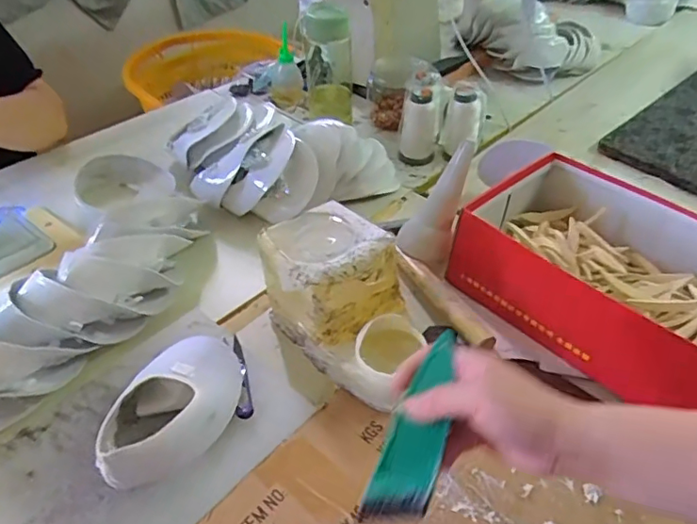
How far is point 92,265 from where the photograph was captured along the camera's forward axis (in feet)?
1.90

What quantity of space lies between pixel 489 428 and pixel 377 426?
184mm

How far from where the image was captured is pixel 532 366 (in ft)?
1.88

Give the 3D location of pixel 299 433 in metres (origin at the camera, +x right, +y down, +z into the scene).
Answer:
(-0.045, 0.160, 0.507)

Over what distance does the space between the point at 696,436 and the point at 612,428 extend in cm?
4.7

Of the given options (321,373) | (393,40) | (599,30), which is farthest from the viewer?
(599,30)

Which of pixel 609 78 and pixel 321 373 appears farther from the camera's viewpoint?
pixel 609 78

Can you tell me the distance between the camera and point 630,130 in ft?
3.05

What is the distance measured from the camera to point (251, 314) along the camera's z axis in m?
0.65

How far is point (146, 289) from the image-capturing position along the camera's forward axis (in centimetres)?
63.1

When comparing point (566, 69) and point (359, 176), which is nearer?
point (359, 176)

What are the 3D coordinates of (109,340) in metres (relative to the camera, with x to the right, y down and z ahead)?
(-0.262, 0.086, 0.597)

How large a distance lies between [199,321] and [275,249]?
13.8cm

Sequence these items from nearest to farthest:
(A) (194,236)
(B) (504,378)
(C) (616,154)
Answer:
(B) (504,378)
(A) (194,236)
(C) (616,154)

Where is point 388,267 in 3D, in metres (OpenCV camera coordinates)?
(0.040, 0.005, 0.541)

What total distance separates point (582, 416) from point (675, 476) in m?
0.06

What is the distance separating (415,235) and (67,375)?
0.42m

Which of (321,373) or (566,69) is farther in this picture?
(566,69)

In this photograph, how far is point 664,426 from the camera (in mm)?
339

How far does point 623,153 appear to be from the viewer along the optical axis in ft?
2.95

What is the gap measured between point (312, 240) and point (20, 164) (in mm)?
621

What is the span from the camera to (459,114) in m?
0.87

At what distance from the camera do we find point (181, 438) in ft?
1.53
